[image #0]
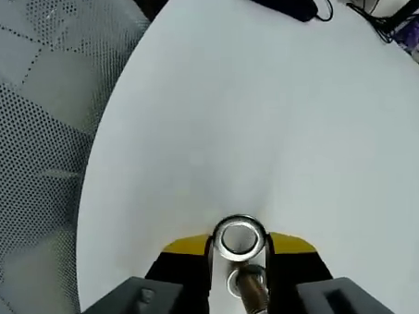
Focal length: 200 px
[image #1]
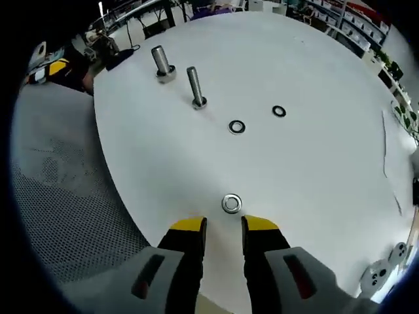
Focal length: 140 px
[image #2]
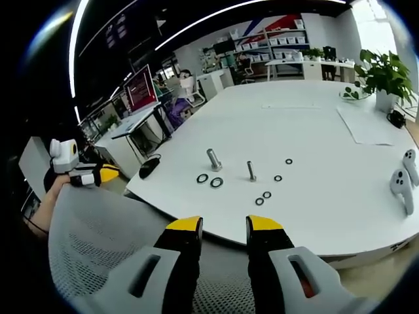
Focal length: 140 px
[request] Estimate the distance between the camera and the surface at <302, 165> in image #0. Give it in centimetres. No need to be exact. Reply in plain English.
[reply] That's 17 cm.
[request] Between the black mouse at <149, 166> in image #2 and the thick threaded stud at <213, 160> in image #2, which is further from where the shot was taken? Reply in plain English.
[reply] It would be the black mouse.
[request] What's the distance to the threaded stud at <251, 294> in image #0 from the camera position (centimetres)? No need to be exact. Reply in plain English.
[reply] The threaded stud at <251, 294> in image #0 sits about 11 cm away.
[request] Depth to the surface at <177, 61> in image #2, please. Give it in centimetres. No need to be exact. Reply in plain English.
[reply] Somewhere near 467 cm.
